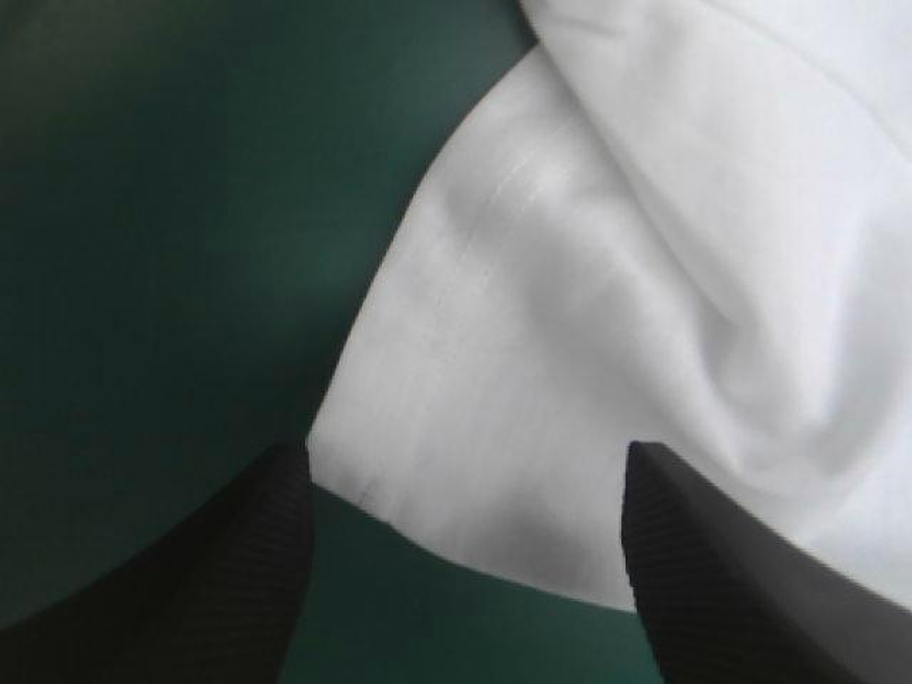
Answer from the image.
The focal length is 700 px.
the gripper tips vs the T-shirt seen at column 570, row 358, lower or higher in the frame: Lower
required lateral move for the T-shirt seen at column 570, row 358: Right
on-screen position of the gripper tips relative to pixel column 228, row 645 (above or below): Above
